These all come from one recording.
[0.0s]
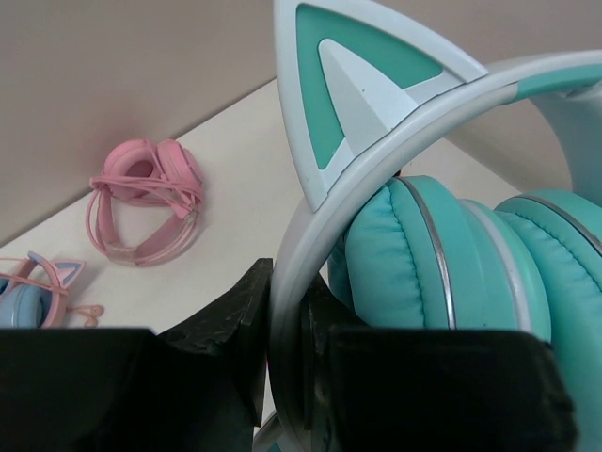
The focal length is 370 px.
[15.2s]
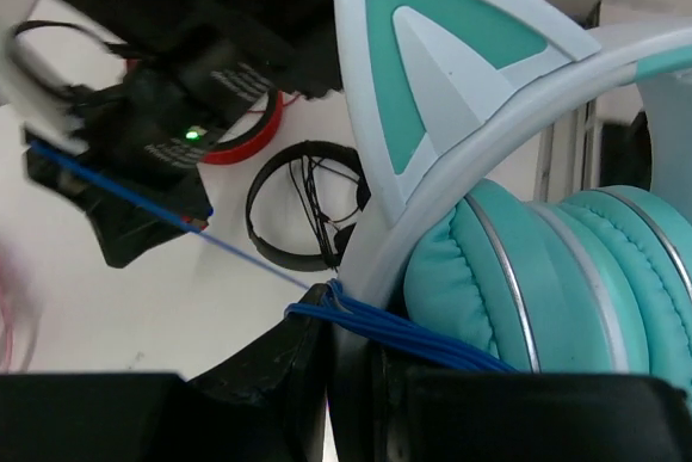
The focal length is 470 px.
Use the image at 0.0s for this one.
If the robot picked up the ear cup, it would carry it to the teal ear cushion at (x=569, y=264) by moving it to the right in the frame.
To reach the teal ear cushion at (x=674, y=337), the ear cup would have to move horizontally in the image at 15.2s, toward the right.
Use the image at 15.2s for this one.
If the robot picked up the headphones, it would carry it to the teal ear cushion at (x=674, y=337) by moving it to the right in the frame.
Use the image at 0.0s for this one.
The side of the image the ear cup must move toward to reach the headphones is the right.
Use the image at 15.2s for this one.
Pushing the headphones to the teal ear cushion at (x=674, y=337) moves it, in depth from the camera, closer
